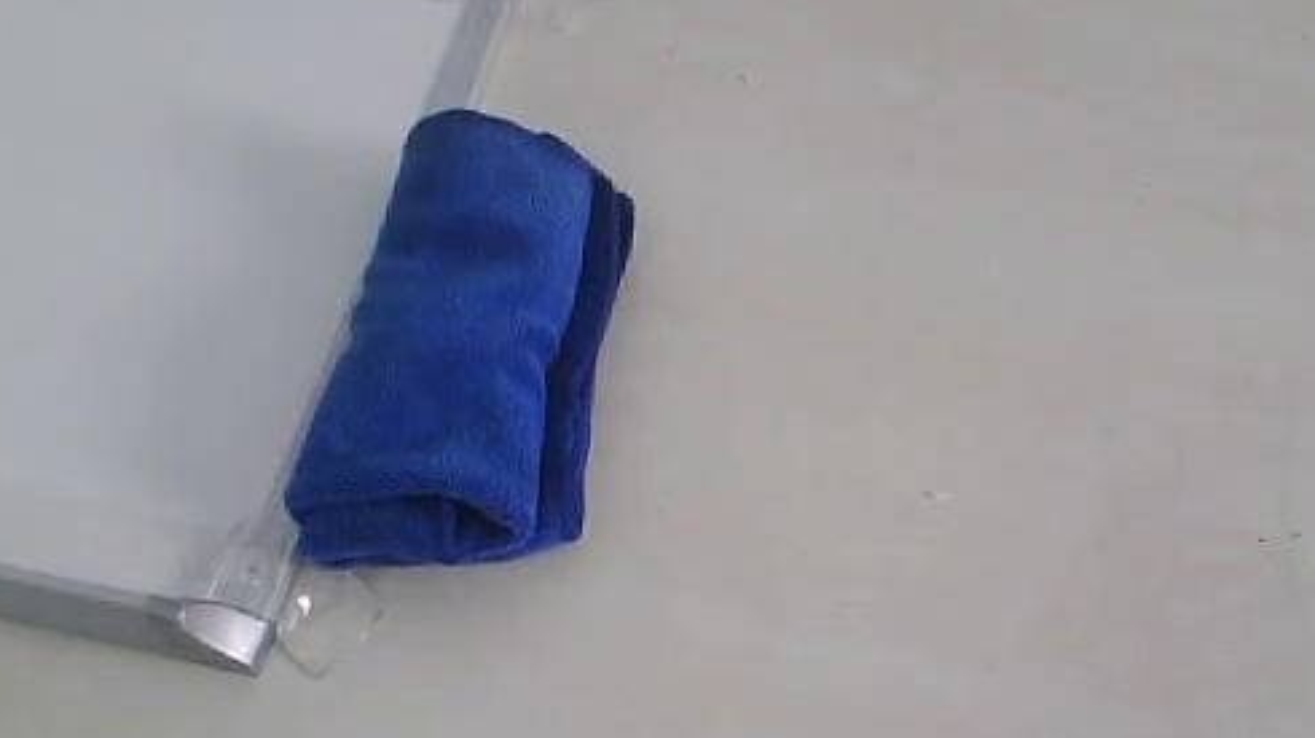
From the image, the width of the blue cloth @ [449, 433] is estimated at 3.0in.
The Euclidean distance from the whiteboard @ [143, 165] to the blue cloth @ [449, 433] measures 7.2in.
